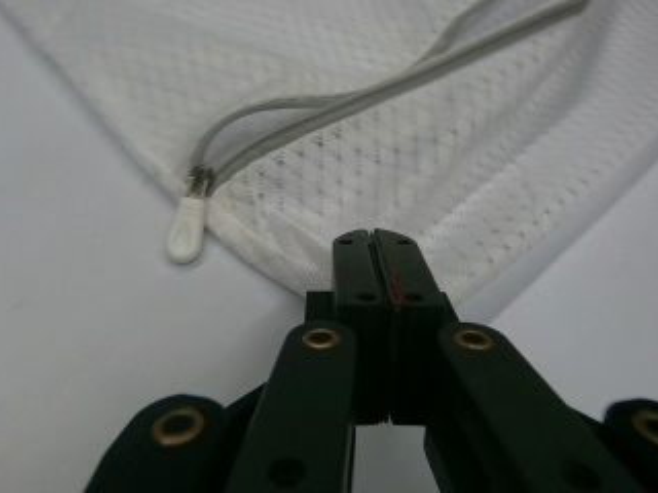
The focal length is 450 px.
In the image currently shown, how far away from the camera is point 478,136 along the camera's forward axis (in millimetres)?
158

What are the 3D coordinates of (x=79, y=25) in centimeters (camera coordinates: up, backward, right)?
(9.6, -19.2, -10.8)

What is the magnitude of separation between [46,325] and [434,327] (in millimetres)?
105

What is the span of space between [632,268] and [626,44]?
116 millimetres

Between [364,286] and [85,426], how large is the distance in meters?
0.078

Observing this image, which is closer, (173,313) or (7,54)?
(173,313)

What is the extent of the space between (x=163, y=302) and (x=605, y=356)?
12.1 cm

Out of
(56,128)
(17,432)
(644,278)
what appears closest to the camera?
(17,432)

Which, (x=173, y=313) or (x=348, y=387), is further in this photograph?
(x=173, y=313)

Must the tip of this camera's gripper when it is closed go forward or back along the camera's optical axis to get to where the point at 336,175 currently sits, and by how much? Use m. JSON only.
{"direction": "forward", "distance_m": 0.023}

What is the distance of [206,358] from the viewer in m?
0.116

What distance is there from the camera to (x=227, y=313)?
12.3cm

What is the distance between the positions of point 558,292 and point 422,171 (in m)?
0.053

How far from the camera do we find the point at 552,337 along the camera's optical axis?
0.121 m

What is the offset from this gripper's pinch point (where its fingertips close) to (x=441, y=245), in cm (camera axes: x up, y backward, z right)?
(0.8, -0.6, 2.1)

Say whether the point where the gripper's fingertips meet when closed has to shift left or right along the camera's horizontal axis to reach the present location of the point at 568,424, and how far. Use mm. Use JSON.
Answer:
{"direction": "right", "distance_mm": 19}

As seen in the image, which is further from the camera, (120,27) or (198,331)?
(120,27)

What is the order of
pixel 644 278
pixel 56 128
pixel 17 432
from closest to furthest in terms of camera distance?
1. pixel 17 432
2. pixel 644 278
3. pixel 56 128

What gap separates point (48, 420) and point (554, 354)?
129 mm

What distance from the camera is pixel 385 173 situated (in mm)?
139

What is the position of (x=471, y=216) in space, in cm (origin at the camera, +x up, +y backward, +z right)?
(0.9, -12.9, 4.1)

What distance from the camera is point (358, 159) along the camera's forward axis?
14.4 centimetres

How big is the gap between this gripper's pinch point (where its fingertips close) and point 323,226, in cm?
2.0

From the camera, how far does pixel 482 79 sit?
6.75 inches

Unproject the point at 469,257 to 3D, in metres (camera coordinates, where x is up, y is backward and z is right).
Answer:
(-0.003, -0.116, 0.037)

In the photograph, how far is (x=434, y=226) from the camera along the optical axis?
12.6 cm

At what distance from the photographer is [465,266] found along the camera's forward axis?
114 mm
